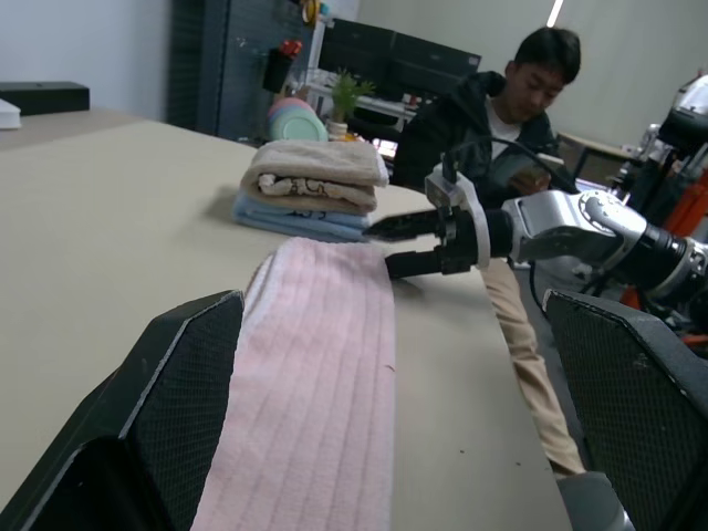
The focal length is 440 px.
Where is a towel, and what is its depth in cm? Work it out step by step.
Position in the image: (347, 165)
Edges: (248, 169), (387, 180)
Apparent span = sqrt((387 - 248)^2 + (180 - 169)^2) = 139 px
True span: about 15.1 cm
Distance = focal length * true span / apparent span = 440 * 15.1 / 139 = 47.8 cm
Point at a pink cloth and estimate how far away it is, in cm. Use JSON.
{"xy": [303, 459], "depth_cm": 22.8}
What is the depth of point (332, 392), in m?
0.279
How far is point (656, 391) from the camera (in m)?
0.066
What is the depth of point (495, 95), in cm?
129.8
